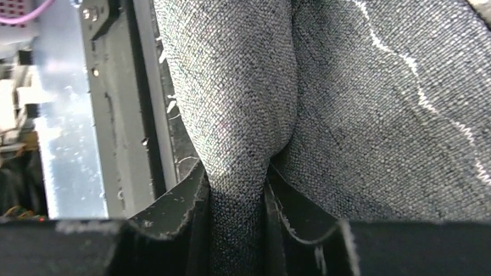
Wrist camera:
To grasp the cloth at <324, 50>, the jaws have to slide right.
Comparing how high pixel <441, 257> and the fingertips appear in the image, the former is lower.
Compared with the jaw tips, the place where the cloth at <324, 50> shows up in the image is higher.
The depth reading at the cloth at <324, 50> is 119 millimeters.
